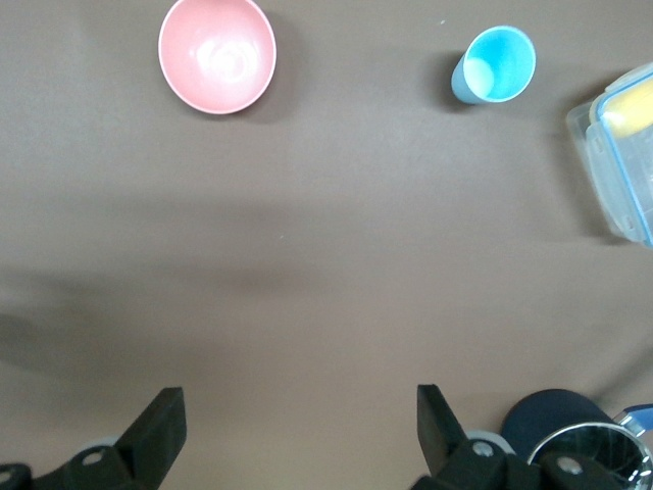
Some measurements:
(1) Of the dark pot at (561, 423) and the point at (241, 475), which has the smaller depth? Reply in plain English.
Solution: The dark pot at (561, 423) is nearer.
(2) Guess how far the point at (564, 363) is from the lens. Reply in plain English.
Solution: The point at (564, 363) sits about 57.2 cm away.
(3) How far away from the viewer does the point at (321, 219) sit? Reply in plain English.
Solution: Around 53.2 cm.
(4) How far does the dark pot at (561, 423) sit from the point at (428, 315)? Reply in plain English.
Solution: Looks like 21.6 cm.
(5) What's the depth of the point at (428, 315) in this frame? Reply in plain English.
Solution: I'd estimate 55.8 cm.
(6) I'm wondering how far the point at (564, 363) is from the point at (241, 475). Reply in plain English.
Solution: I get 51.9 cm.
(7) How far away does the point at (274, 265) sit from the point where this was shot? Reply in plain English.
Solution: It's roughly 54.5 cm from the lens.
